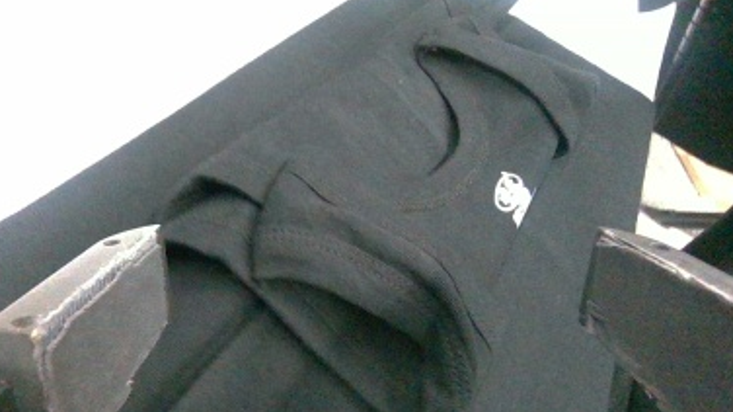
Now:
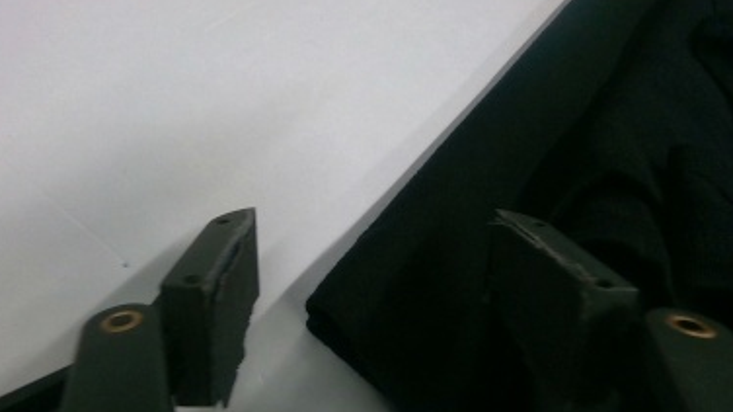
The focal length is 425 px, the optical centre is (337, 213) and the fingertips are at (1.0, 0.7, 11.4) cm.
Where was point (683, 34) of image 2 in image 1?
[405, 44]
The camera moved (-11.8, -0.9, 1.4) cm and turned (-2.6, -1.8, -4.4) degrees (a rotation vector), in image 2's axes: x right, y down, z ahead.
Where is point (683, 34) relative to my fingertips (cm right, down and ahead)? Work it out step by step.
Same point in image 1: (405, 44)
Lens distortion: small
Without the rotation = (405, 44) rotated by (2.6, 1.8, 4.4) degrees = (434, 27)
Shift in x = 434 − 683 = -249 px
Pixels from centre = 434 − 337 = 97 px
Depth = (focal length × move right − pixels from centre × move ahead) ÷ shift = (425 × (-11.8) − 97 × 1.4) ÷ (-249) = (-5015 − 135.8) ÷ (-249) = -5150.8 ÷ (-249) = 20.7 cm
Right of the camera ≈ 17.1 cm
Down from the camera ≈ -8.8 cm
Offset = (right, down, depth) − fingertips = (17.1, -8.8, 20.7) − (1.0, 0.7, 11.4) = (16.1, -9.5, 9.3) cm
If I closed now, would that point be between the fingertips? no
